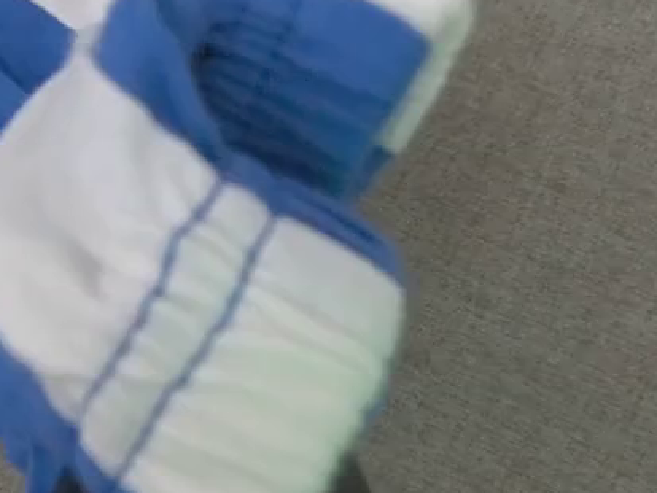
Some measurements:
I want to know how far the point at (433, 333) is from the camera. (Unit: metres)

0.218m

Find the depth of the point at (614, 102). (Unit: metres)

0.220m

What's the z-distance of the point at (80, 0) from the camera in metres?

0.204m

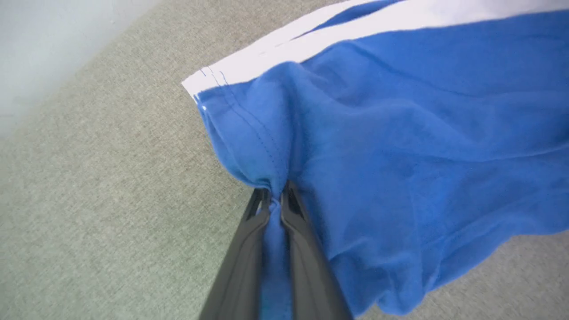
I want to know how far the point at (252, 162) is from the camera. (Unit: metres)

0.102m

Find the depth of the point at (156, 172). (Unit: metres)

0.149m

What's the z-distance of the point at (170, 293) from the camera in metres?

0.131m

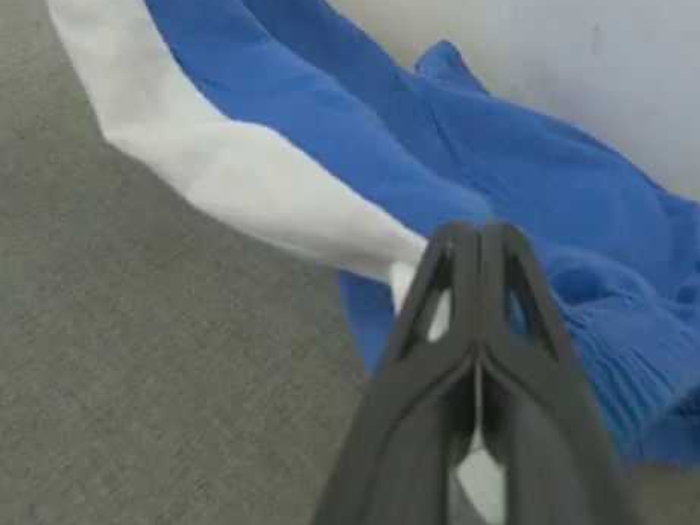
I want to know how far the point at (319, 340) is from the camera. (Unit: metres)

0.290m

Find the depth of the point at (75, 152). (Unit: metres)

0.362m

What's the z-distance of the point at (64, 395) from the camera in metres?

0.281m

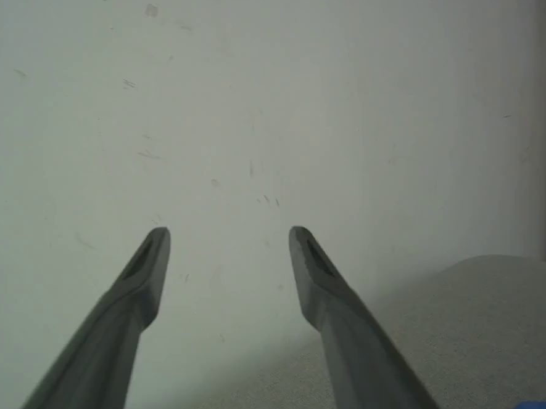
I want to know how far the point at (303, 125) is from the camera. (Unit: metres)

0.480m

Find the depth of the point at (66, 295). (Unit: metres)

0.354m

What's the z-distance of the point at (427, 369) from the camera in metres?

0.366m

